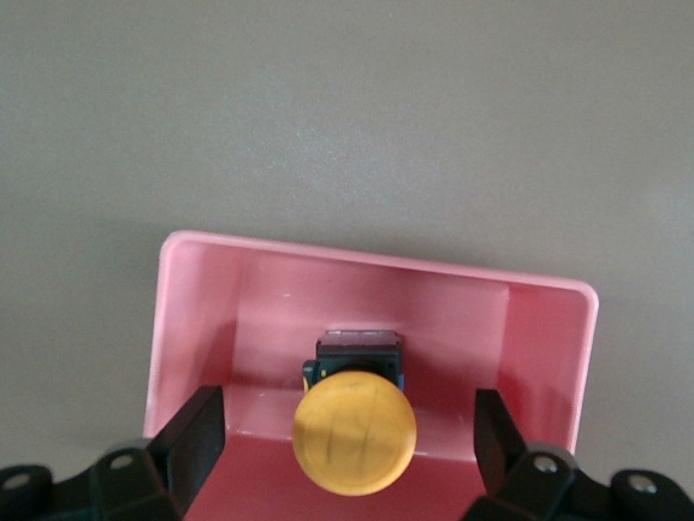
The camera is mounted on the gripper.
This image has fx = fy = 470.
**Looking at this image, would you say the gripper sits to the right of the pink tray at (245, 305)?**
Yep

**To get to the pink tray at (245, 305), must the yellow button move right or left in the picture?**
Left

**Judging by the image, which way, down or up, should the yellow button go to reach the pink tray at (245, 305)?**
Up

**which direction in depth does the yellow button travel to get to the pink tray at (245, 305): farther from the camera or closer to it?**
Farther

